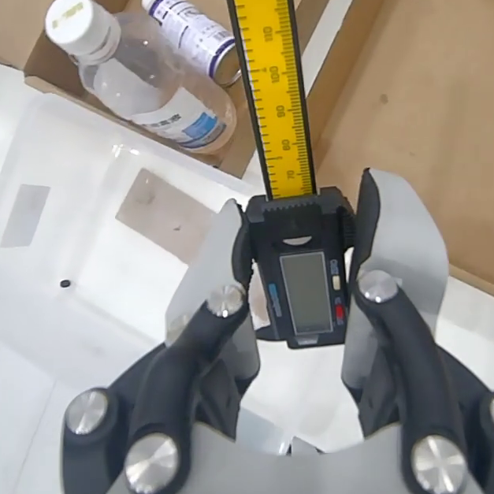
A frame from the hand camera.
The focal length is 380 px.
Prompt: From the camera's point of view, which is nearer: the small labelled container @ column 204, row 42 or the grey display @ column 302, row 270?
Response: grey display

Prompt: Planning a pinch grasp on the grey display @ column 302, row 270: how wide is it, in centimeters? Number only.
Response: 1.4

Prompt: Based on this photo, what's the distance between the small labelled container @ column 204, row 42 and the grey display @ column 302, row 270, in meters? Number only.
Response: 0.275

